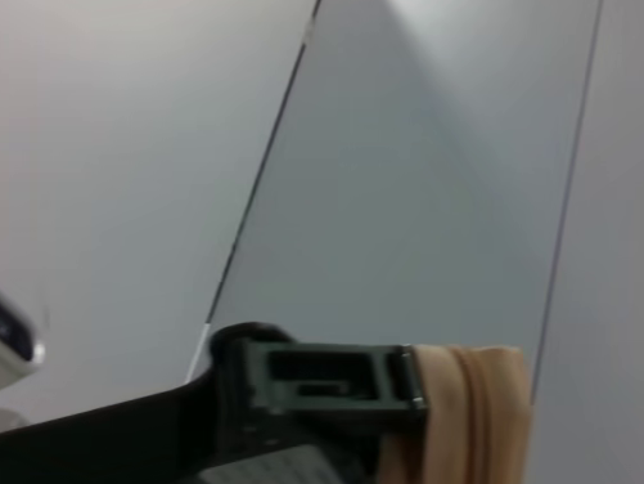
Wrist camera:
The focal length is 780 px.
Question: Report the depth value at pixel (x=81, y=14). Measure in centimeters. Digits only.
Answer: 85.2

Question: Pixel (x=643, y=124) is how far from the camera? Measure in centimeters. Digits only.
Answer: 69.0

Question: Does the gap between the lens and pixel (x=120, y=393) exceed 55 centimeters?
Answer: yes

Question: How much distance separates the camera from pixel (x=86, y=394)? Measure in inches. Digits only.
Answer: 31.7

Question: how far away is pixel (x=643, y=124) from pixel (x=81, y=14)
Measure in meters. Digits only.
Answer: 0.580

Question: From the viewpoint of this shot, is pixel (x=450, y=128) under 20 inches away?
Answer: no

